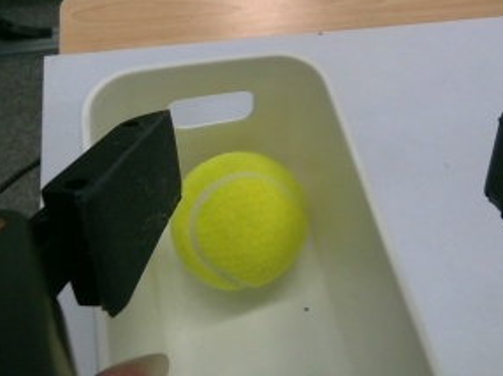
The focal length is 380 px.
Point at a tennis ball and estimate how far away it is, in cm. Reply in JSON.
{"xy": [238, 229], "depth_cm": 16.7}
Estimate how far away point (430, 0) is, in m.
0.398
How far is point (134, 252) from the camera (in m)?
0.078
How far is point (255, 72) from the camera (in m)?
0.174
